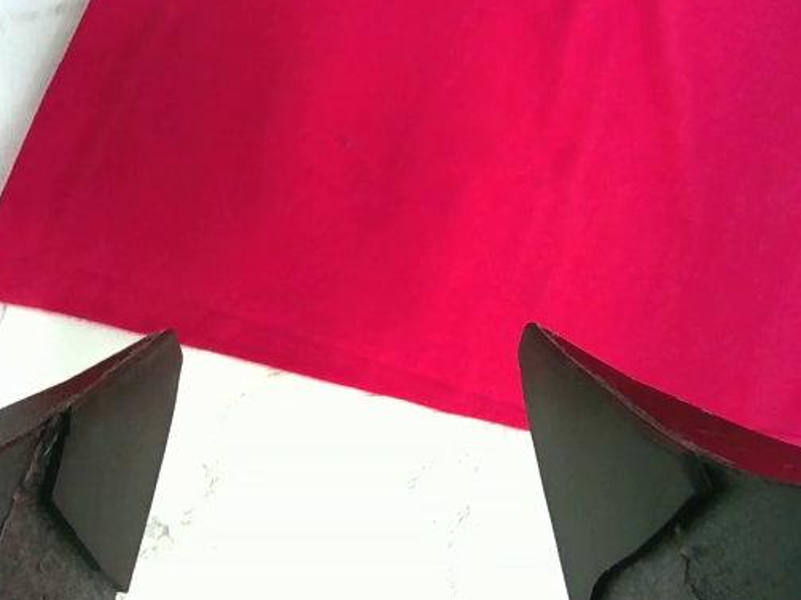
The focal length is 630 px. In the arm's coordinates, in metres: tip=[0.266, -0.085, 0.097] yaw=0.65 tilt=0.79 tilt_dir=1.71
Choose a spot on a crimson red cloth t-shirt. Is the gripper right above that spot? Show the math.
Crimson red cloth t-shirt: pixel (363, 129)
Going straight down, the gripper lands at: (243, 276)
Offset right in the image ≈ 0.047 m
Offset up in the image ≈ 0.052 m
Image right, in the arm's axes = (cos(yaw), sin(yaw)) = (cos(0.65), sin(0.65)) = (0.796, 0.605)
Image up, in the arm's axes = (-sin(yaw), cos(yaw)) = (-0.605, 0.796)
Move = offset right × image right + offset up × image up = 0.047 × (0.796, 0.605) + 0.052 × (-0.605, 0.796) = (0.006, 0.070) m
Goal = tip + move = (0.266, -0.085) + (0.006, 0.070) = (0.272, -0.015) m
Length of the move = √(0.006² + 0.070²) = 0.070 m
Lined up (within 0.02 m)? 0.070 ≥ 0.02, so no
